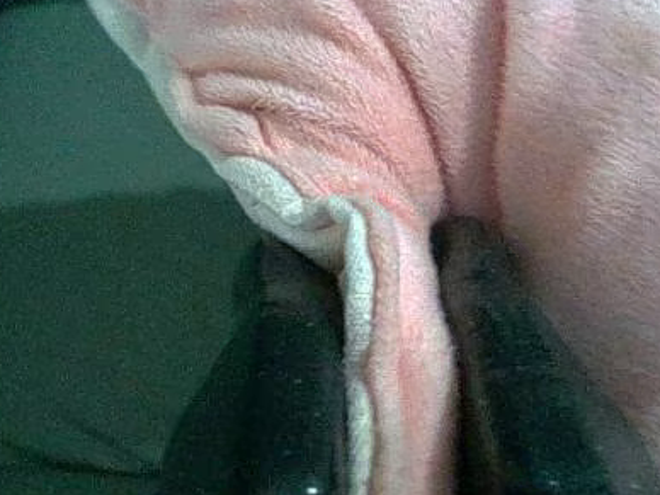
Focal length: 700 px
Measured from the camera, the closer of the surface at (279, 344) and the surface at (509, 84) is the surface at (279, 344).
Along the camera's viewing axis, the surface at (557, 62) is 90 millimetres out.
Of the surface at (290, 346) and the surface at (448, 75), the more distant from the viewpoint is the surface at (448, 75).
distance from the surface at (465, 36) to the surface at (509, 84) is roughly 9 millimetres
From where the picture was taken, the surface at (349, 51) is about 91 millimetres away.
Along the camera's viewing axis, the surface at (465, 36) is 94 millimetres out.
